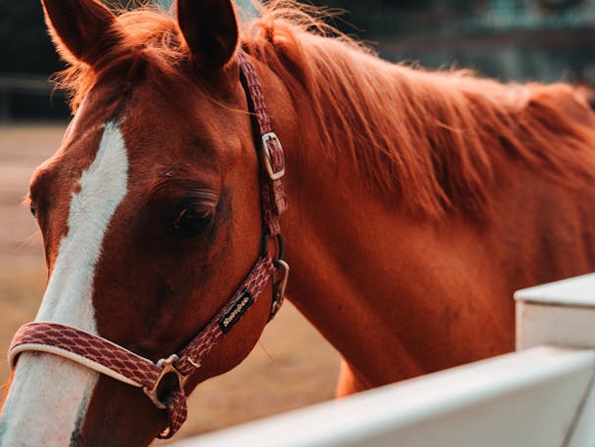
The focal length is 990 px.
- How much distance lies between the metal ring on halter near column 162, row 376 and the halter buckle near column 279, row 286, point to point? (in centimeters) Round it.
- Roughly 18 centimeters.
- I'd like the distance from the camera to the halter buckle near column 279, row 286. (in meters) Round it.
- Depth: 1.04 meters.
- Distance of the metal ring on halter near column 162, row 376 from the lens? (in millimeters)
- 922 millimeters.
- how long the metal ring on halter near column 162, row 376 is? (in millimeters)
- around 51 millimeters
